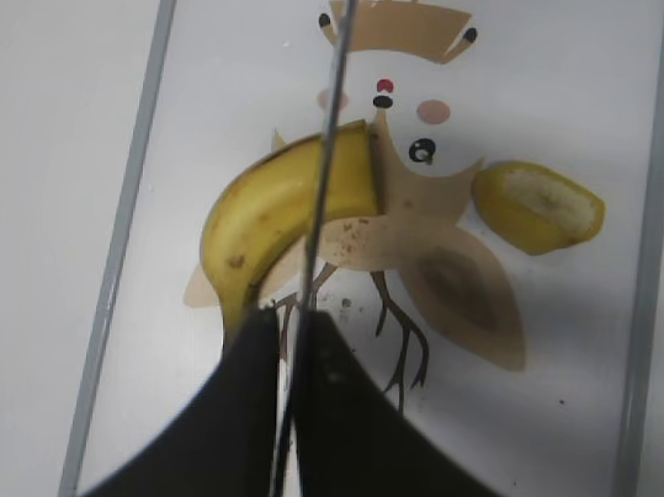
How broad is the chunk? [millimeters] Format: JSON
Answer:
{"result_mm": 33}
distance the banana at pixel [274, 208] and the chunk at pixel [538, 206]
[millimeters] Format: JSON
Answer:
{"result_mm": 98}
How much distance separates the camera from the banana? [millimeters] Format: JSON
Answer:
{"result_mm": 234}
